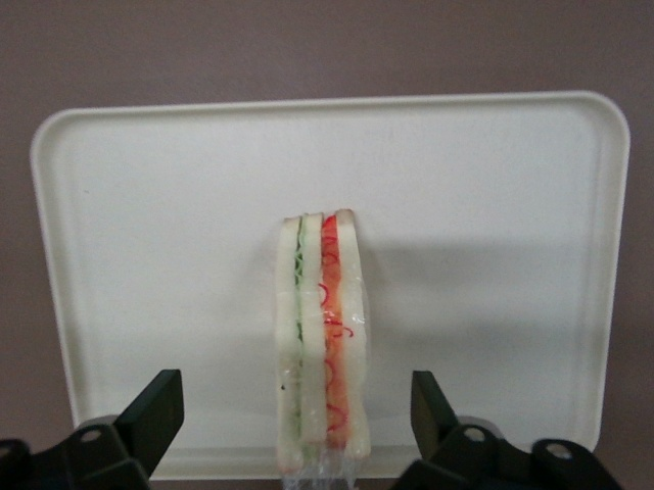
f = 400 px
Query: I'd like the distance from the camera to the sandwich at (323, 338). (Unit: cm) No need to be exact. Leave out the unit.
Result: 22
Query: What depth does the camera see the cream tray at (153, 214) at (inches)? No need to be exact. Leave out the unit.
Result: 10
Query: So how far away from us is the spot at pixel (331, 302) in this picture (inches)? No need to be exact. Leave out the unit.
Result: 9
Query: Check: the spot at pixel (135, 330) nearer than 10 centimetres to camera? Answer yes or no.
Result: no
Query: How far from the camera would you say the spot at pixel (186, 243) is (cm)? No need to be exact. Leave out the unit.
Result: 27
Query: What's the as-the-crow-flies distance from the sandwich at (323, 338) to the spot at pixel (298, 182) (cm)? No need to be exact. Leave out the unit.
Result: 10
